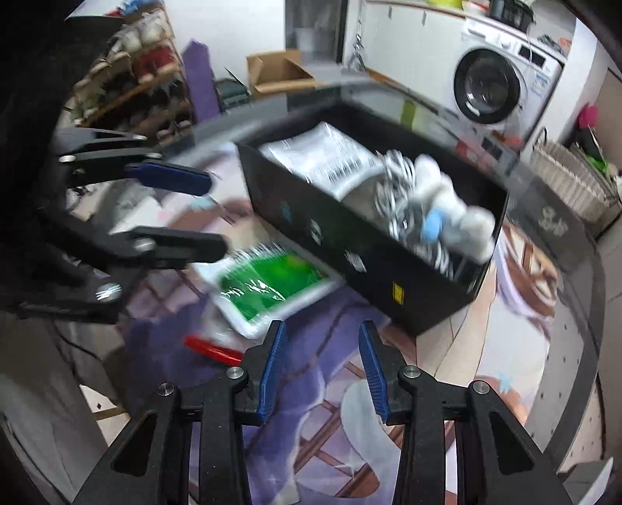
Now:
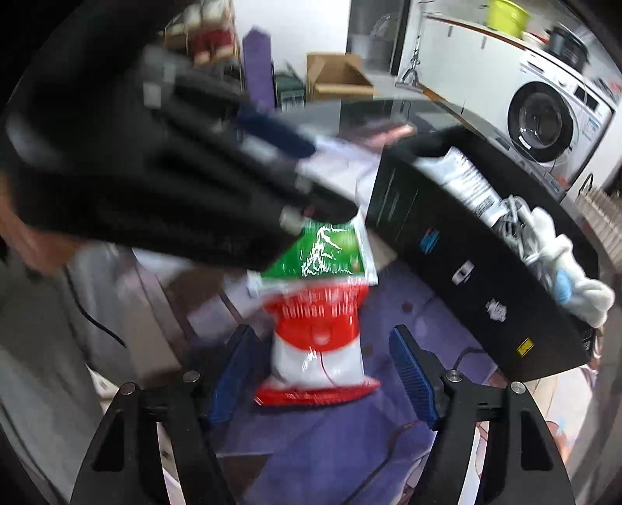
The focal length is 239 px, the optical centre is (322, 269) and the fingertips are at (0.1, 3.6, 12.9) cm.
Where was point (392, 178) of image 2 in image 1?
[250, 168]
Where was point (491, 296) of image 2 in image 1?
[343, 247]
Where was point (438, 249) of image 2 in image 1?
[293, 216]
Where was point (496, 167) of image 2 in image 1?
[378, 129]
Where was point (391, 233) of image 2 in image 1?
[266, 212]
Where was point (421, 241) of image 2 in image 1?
[282, 213]
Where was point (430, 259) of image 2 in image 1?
[295, 226]
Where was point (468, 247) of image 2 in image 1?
[308, 207]
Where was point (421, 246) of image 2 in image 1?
[285, 217]
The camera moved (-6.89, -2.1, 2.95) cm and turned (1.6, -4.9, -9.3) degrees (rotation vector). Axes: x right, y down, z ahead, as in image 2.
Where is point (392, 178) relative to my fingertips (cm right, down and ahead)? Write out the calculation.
Same point in image 1: (250, 168)
Lens distortion: too large to triangulate
Depth by eye: about 13.1 cm
Right of the camera: about 4.1 cm
Down from the camera: about -5.4 cm
From the fingertips = (right, down, depth) - fingertips = (4.1, -5.4, 13.1) - (0.1, 3.6, 12.9) = (4.0, -9.0, 0.2) cm
Between the fingers? no
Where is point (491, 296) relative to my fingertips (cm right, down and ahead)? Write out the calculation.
Same point in image 1: (343, 247)
Lens distortion: too large to triangulate
Depth by eye: about 11.0 cm
Right of the camera: about 9.6 cm
Down from the camera: about 1.5 cm
From the fingertips = (right, down, depth) - fingertips = (9.6, 1.5, 11.0) - (0.1, 3.6, 12.9) = (9.5, -2.1, -1.9) cm
Between the fingers? no
